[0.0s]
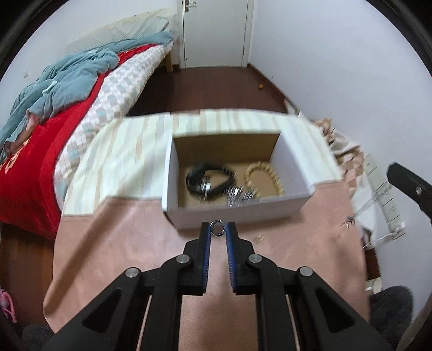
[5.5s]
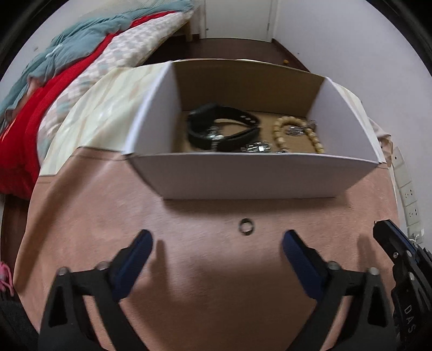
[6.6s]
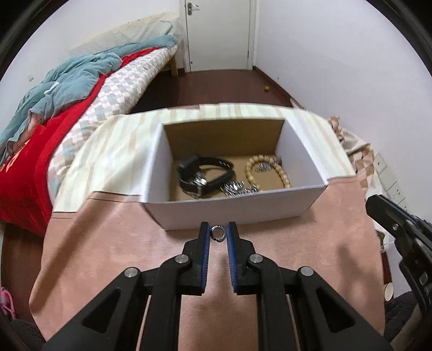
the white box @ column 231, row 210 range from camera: 15 centimetres
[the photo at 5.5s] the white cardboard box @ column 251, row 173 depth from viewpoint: 10 centimetres
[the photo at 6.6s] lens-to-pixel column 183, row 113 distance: 33 centimetres
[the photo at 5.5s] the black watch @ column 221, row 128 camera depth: 18 centimetres
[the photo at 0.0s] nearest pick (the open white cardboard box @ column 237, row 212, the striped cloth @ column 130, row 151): The open white cardboard box
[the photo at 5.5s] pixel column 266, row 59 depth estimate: 119 centimetres
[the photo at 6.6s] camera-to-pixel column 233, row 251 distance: 9 centimetres
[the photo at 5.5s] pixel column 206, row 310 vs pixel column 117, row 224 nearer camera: Pixel column 206, row 310
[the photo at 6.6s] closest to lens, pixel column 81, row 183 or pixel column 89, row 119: Pixel column 81, row 183
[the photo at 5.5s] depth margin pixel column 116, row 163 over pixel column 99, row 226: 3 centimetres
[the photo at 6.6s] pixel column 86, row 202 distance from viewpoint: 18 centimetres
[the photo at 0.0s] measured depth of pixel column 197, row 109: 118 centimetres
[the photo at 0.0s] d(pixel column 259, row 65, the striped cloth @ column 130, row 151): 200 centimetres
